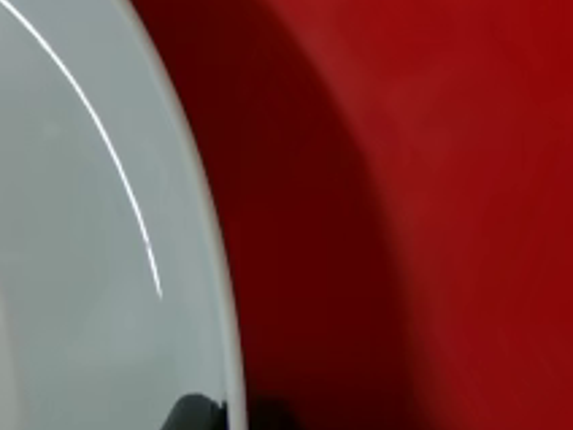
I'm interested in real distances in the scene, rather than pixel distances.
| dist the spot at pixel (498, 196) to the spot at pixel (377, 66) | 2.2 centimetres |
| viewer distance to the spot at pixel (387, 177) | 10.8 centimetres |
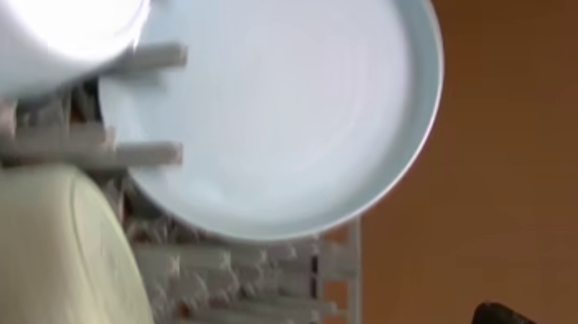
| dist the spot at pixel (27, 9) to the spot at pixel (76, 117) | 13.9 centimetres |
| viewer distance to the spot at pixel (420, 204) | 64.9 centimetres |
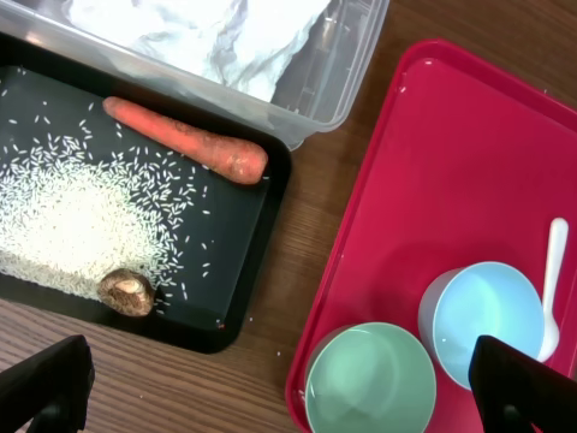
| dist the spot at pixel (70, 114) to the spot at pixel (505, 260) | 44.7 centimetres |
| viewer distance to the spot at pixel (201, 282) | 34.6 centimetres |
